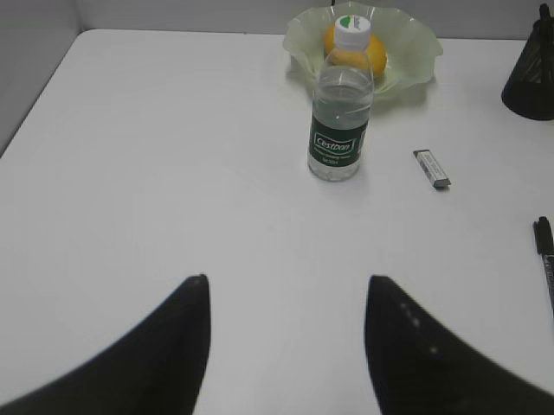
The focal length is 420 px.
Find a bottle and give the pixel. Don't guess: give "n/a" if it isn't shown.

(339,113)

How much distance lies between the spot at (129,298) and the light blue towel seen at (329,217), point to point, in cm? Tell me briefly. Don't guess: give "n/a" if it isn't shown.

n/a

